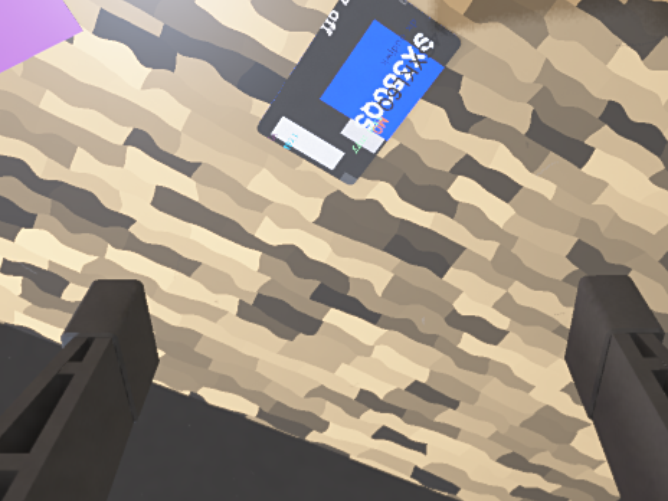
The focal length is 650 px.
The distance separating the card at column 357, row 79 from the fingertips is 18.1 cm.
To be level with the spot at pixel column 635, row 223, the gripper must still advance 18.4 cm.
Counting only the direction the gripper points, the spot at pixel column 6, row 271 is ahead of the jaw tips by 18.2 cm.
